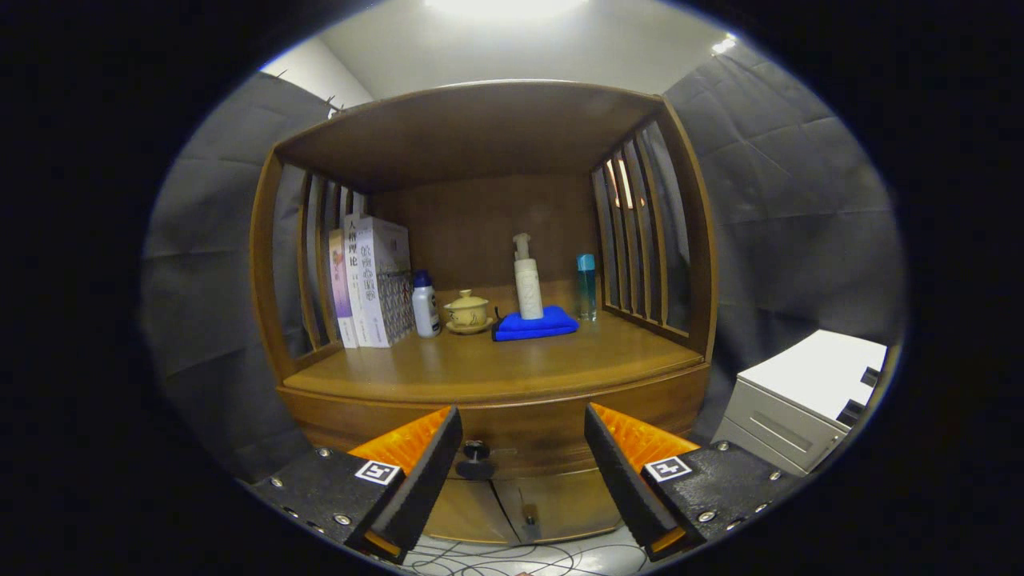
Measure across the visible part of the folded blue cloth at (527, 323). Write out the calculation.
Real size ~ 13.1 cm
Opposite edges: (495, 328), (571, 318)
Size in pixels = sqrt((571 - 495)**2 + (328 - 318)**2) = 77 px
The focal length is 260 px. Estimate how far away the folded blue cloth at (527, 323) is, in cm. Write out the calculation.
Distance = focal length * real size / size in pixels = 260 * 13.1 / 77 = 44.2 cm
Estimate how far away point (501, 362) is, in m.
0.327
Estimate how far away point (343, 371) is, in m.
0.294
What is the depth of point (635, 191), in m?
0.353
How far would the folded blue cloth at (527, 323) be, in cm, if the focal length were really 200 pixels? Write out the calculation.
Distance = focal length * real size / size in pixels = 200 * 13.1 / 77 = 34.0 cm
